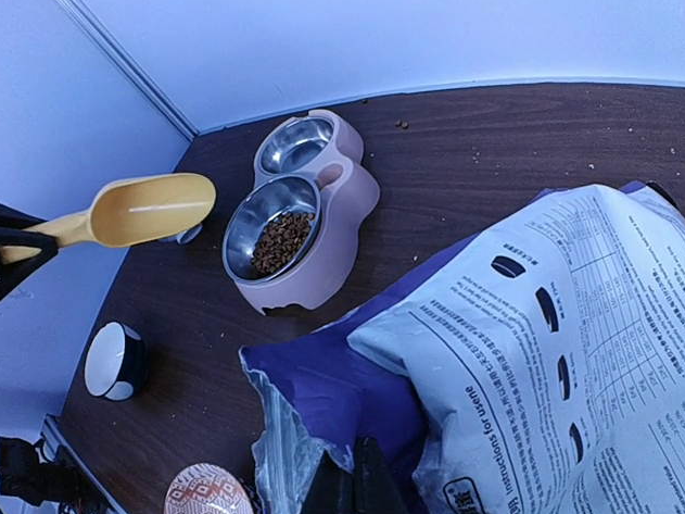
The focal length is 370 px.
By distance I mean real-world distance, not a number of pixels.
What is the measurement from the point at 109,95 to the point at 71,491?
756 millimetres

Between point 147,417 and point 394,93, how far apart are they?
60.3 cm

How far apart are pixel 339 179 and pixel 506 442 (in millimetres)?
341

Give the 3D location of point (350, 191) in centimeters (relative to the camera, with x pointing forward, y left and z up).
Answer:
(40.9, -0.8, 7.3)

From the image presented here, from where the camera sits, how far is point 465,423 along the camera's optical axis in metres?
0.102

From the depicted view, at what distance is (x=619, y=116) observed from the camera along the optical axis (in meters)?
0.341

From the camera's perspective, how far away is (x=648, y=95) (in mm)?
334

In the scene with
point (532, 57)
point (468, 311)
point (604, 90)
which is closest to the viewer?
point (468, 311)

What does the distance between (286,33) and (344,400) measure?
593mm

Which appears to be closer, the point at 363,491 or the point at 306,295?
the point at 363,491

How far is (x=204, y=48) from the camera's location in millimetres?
583

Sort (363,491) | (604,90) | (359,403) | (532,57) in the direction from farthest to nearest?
(532,57), (604,90), (359,403), (363,491)

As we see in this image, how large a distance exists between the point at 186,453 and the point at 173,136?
0.713m

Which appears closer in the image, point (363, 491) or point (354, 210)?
point (363, 491)

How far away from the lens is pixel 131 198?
0.290 meters

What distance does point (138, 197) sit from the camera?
0.294 meters

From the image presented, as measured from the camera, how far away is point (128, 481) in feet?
1.241

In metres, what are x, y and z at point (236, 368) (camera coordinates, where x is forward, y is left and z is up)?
(0.400, 0.123, -0.129)

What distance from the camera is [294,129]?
0.521m

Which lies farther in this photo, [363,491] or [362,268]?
[362,268]

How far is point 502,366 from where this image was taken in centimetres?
11.4

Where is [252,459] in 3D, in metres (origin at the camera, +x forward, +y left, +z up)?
(0.332, 0.093, -0.207)

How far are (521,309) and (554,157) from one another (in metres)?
0.317
